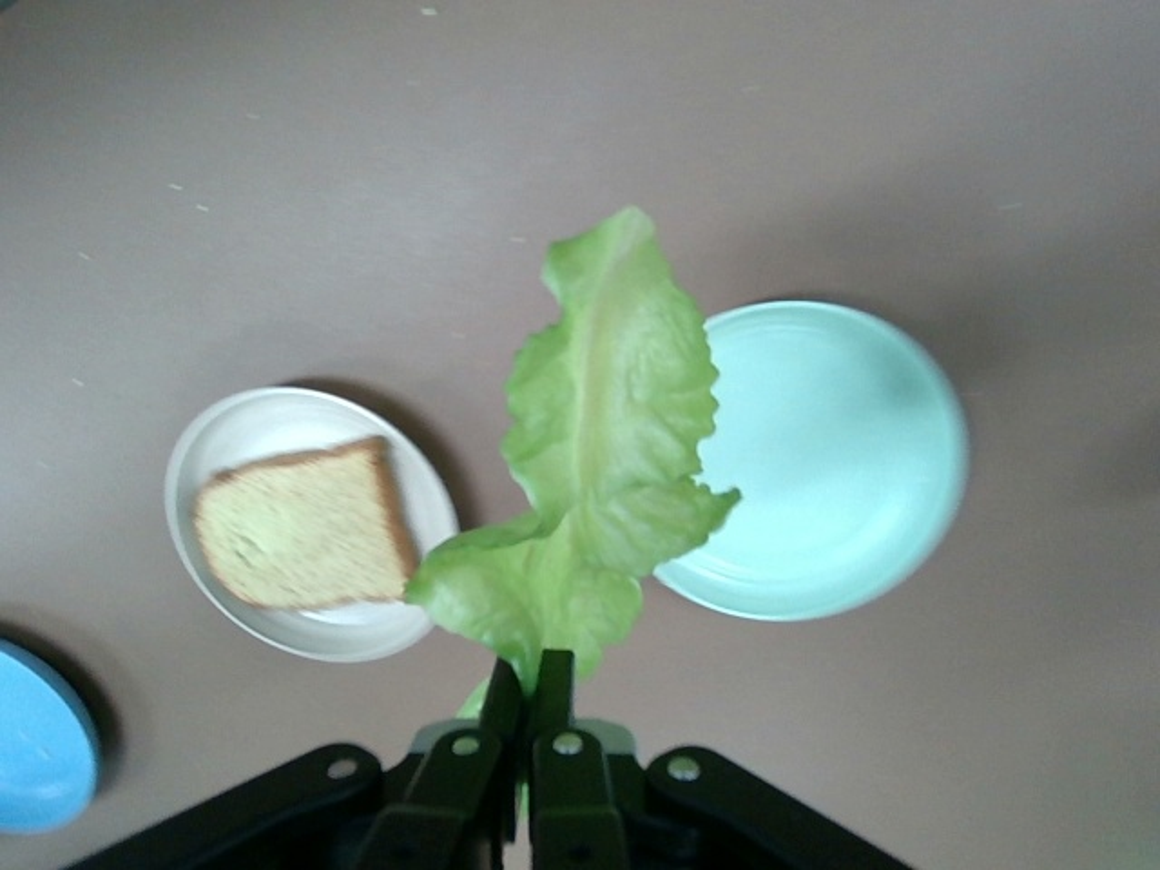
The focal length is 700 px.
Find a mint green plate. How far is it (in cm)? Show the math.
Location: (840, 439)
Endpoints: (791, 619), (855, 310)
Apparent size = sqrt((855 - 791)^2 + (619 - 310)^2) = 316 px
Real size ≈ 19.2 cm
Depth = focal length * real size / apparent size = 700 * 19.2 / 316 = 42.5 cm
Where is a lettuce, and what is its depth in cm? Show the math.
Location: (609, 399)
Endpoints: (517, 674), (679, 287)
Apparent size = sqrt((679 - 517)^2 + (674 - 287)^2) = 420 px
Real size ≈ 8.7 cm
Depth = focal length * real size / apparent size = 700 * 8.7 / 420 = 14.5 cm
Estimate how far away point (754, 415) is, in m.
0.416
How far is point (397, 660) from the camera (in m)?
0.520
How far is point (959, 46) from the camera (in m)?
0.346
